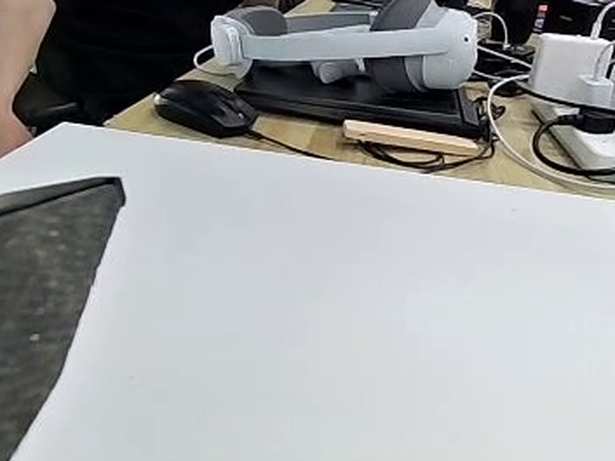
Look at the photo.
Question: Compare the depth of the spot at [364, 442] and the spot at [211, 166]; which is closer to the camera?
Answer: spot at [364, 442]

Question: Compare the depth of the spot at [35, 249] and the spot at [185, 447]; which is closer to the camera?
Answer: spot at [35, 249]

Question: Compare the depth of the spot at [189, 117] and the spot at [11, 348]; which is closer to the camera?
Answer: spot at [11, 348]

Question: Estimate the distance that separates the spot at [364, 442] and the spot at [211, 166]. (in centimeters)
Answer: 27.8

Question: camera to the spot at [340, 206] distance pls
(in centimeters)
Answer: 39.8

